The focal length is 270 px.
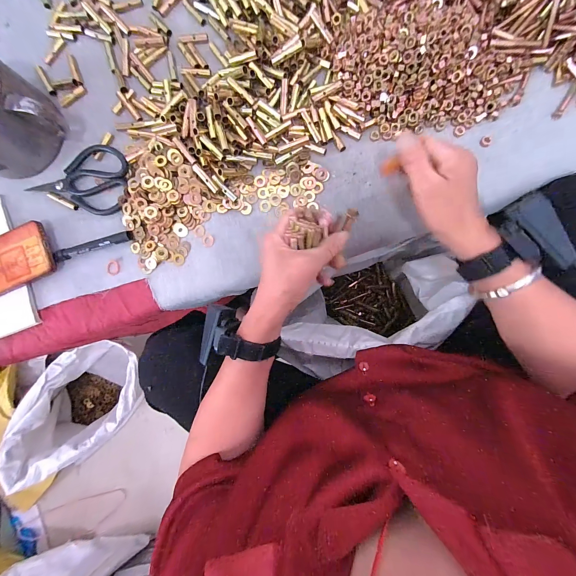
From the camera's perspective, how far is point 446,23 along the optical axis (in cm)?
32.5

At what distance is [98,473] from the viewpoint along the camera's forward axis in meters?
0.81

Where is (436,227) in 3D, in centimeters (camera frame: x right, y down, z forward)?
(15.4, -6.3, 28.1)

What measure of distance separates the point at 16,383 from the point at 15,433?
210mm

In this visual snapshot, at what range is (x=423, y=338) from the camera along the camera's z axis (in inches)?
15.59

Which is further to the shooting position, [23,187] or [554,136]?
[23,187]

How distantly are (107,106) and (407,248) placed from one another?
0.55m

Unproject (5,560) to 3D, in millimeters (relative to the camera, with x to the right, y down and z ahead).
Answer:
(-795, 769, 763)

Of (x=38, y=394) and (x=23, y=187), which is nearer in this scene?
(x=23, y=187)

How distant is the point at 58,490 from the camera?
0.77 meters

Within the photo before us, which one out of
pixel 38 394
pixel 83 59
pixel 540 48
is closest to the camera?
pixel 540 48

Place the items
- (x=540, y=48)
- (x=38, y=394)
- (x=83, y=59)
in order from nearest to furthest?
(x=540, y=48)
(x=83, y=59)
(x=38, y=394)

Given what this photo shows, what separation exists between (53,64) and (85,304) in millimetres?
353

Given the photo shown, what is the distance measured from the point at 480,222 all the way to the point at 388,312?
1.159 ft

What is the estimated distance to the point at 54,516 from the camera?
0.77 m

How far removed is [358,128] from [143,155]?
295mm

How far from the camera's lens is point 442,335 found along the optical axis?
15.86 inches

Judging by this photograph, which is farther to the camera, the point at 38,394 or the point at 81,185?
the point at 38,394

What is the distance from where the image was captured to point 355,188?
371 millimetres

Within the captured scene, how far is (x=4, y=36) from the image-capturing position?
1.316 feet

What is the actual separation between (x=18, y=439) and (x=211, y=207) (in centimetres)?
62.6

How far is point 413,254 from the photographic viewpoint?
0.54m

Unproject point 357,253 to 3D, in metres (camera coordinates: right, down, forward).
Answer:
(0.097, -0.049, 0.379)
